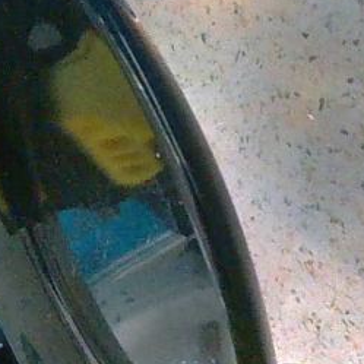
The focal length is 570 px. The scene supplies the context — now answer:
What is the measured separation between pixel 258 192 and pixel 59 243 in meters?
0.07

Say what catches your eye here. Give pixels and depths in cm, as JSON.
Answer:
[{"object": "black plate", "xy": [56, 209], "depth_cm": 19.3}]

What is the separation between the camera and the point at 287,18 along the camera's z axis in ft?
0.59

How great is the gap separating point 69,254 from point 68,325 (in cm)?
2.7

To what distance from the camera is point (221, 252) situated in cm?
7.2

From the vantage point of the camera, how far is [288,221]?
203 mm

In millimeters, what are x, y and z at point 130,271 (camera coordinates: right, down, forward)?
(-15, 26, 173)

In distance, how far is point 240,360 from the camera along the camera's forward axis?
7.3 cm

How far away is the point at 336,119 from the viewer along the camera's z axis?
0.556ft

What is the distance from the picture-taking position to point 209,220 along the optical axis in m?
0.07

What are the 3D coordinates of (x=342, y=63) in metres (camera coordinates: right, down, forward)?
(0.047, -0.034, 0.162)

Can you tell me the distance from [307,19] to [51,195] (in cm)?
9.8

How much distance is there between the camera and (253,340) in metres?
0.07

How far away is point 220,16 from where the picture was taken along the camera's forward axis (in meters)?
0.22
